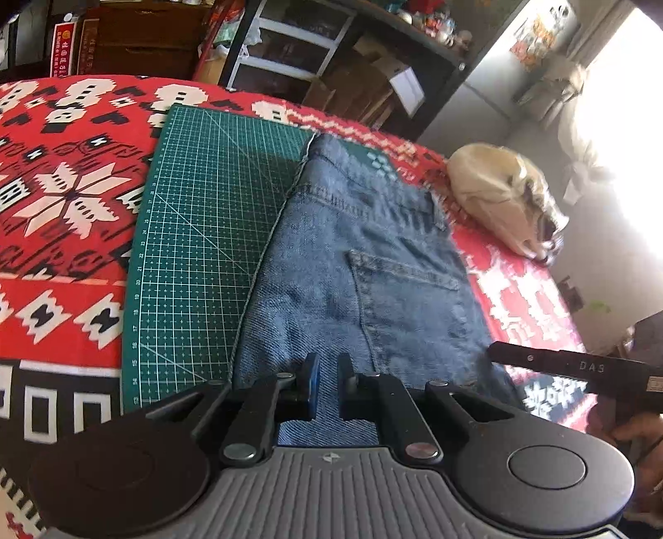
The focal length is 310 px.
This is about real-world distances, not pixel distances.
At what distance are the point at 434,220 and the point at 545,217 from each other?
23.5 centimetres

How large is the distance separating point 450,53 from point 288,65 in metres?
0.793

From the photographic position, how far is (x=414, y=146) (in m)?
0.518

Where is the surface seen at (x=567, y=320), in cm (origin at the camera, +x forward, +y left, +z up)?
(44.5, -43.3, -5.8)

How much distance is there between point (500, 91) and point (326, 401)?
5.557 feet

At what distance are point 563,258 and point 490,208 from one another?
124.0 centimetres

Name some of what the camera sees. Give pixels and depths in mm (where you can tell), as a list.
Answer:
- back pocket (406, 307): 233 mm
- jeans (365, 270): 232 mm
- green cutting mat (207, 232): 207 mm
- red patterned blanket (62, 207)

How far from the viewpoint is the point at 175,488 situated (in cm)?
4.5

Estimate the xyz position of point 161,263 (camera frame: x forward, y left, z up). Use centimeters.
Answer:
(17.7, 10.9, 1.6)

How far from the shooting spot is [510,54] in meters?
0.962

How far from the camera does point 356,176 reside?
0.944 feet

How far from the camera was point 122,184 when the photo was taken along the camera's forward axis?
0.194 m

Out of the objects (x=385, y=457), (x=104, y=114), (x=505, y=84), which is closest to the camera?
(x=385, y=457)

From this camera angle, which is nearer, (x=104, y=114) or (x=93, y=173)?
(x=93, y=173)

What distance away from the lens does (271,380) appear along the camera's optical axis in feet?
0.323

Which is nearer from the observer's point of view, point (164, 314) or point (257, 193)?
point (164, 314)

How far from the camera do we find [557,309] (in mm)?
443

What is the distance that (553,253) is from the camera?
0.475 meters
